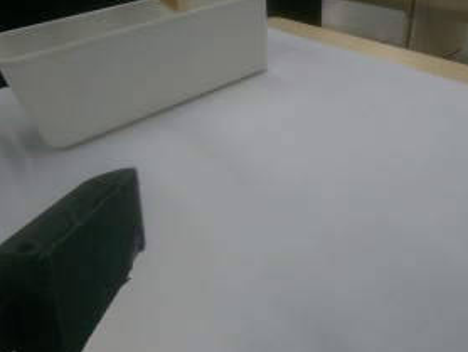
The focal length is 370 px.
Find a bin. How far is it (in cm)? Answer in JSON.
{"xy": [127, 58], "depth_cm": 34.4}
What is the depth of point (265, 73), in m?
0.462
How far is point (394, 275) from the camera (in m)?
0.220
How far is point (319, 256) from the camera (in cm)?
23.4
